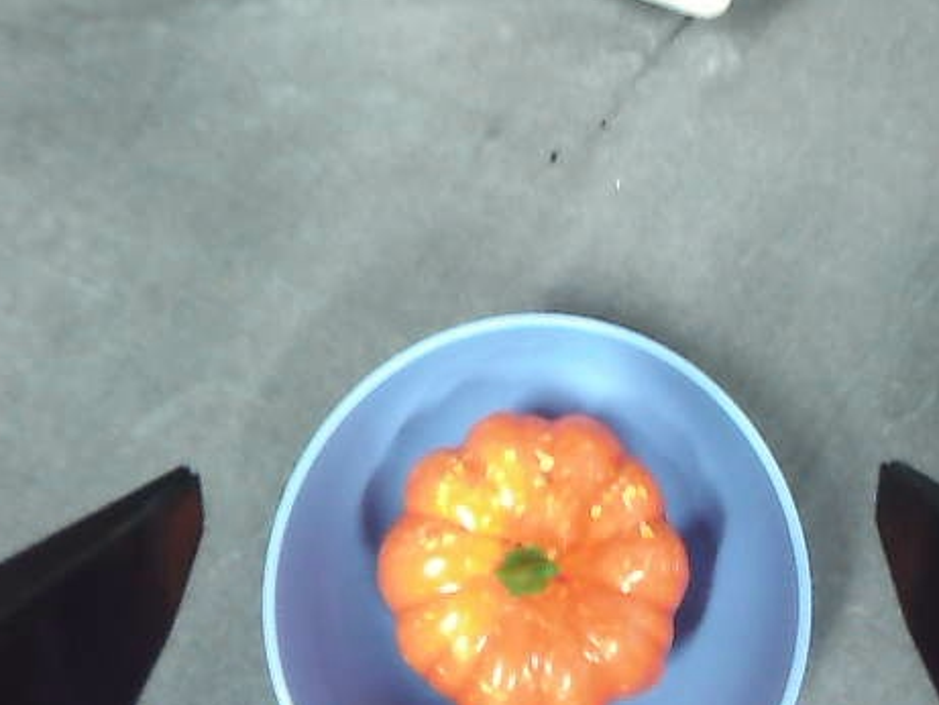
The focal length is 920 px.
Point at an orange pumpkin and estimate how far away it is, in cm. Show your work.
Location: (532, 571)
Opposite edges: (406, 659), (658, 491)
Apparent span = √((658 - 406)² + (659 - 491)²) = 303 px
Real span ≈ 7.6 cm
Distance = focal length · real span / apparent span = 920 · 7.6 / 303 = 23.1 cm
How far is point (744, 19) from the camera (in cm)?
34.0
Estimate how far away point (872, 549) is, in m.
0.280
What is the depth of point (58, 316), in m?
0.314
